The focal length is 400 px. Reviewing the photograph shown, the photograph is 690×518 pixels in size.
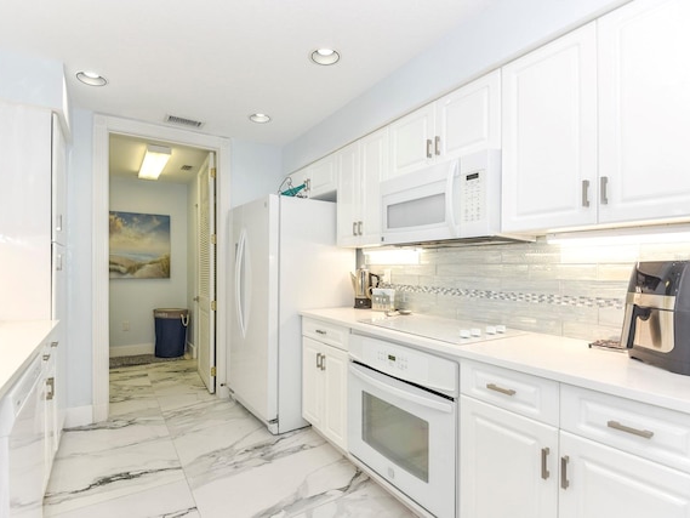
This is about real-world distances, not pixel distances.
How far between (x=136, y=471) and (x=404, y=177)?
2.28 m

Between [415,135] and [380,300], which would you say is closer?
[415,135]

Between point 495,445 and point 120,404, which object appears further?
point 120,404

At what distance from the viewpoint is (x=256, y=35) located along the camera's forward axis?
2.00 metres

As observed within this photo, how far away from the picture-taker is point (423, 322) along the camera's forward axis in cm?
227

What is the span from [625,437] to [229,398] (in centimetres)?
307

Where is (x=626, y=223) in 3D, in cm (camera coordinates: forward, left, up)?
(142, -98, 12)

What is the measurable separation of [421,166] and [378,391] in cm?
122

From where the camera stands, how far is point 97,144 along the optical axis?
9.75ft

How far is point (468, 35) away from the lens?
1.91 meters

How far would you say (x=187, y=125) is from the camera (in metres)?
3.23

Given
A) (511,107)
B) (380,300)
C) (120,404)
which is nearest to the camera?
(511,107)

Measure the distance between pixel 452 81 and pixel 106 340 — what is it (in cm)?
299

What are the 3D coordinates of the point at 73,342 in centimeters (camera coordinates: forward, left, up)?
(289, 203, -62)

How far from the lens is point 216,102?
9.18 feet

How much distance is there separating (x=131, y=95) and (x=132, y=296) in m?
3.31

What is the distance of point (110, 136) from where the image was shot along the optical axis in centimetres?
320

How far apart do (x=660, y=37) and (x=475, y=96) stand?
2.33ft

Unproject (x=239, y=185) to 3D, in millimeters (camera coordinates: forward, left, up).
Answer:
(3622, 974, 681)

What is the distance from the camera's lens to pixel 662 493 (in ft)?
3.45

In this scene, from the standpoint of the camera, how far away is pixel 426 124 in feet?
7.11

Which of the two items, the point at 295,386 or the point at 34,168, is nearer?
the point at 34,168

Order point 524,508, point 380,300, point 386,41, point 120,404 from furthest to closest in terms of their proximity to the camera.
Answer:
1. point 120,404
2. point 380,300
3. point 386,41
4. point 524,508
